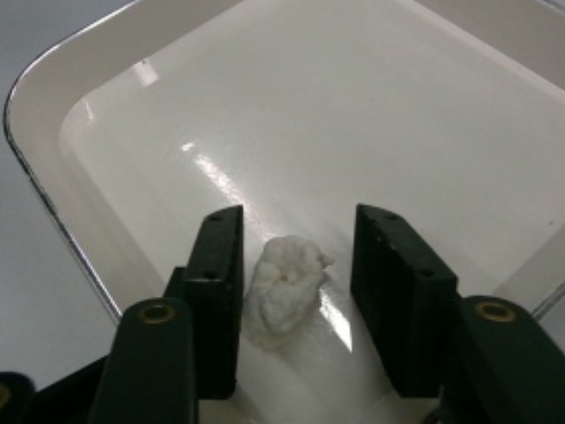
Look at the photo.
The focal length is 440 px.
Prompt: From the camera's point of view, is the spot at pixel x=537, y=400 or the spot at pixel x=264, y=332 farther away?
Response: The spot at pixel x=264, y=332.

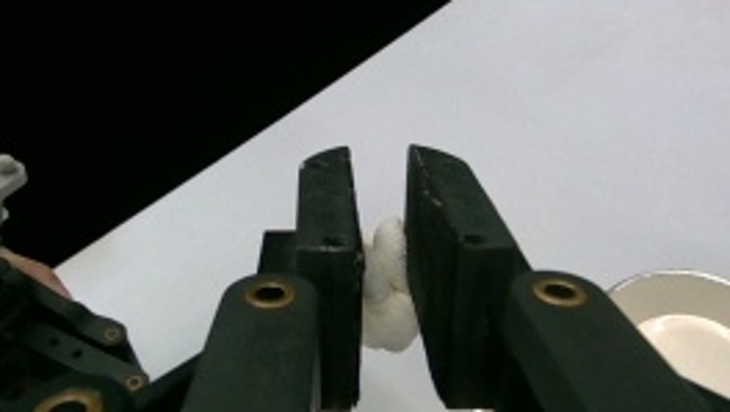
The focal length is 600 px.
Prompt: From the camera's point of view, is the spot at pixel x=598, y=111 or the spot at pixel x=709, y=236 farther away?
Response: The spot at pixel x=598, y=111.

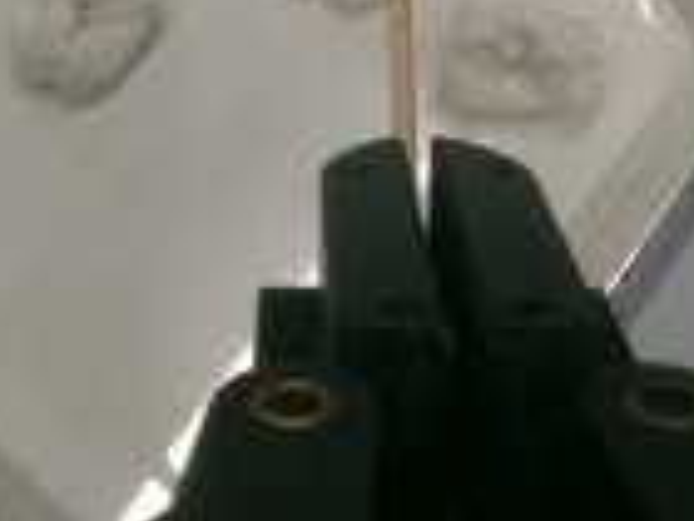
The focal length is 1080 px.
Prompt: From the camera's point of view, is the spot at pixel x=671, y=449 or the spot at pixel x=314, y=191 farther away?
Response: The spot at pixel x=314, y=191.

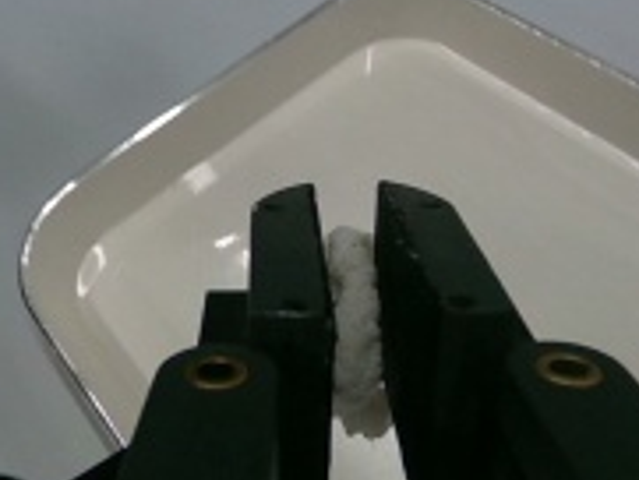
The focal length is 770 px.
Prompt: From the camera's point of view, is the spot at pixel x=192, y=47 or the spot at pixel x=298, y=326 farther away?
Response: The spot at pixel x=192, y=47.

